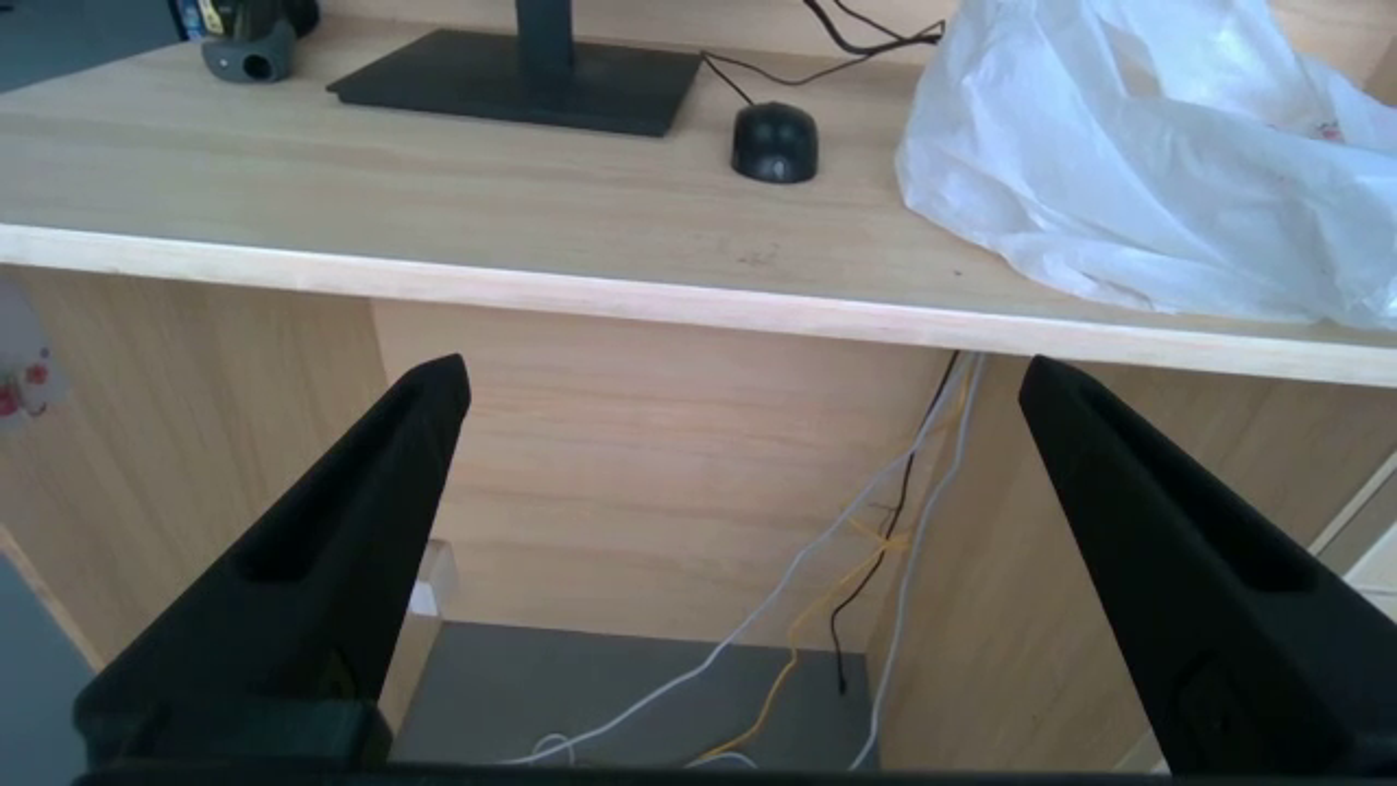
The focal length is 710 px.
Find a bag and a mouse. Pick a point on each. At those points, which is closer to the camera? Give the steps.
Bag: at (1138, 149), depth ~ 28.4 cm
Mouse: at (773, 132), depth ~ 39.6 cm
Compare the depths: 28.4 < 39.6
Closer: bag
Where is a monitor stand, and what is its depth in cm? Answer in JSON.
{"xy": [531, 77], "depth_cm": 48.8}
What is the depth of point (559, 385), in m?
0.870
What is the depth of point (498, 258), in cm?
30.5
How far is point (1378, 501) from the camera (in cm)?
36.8
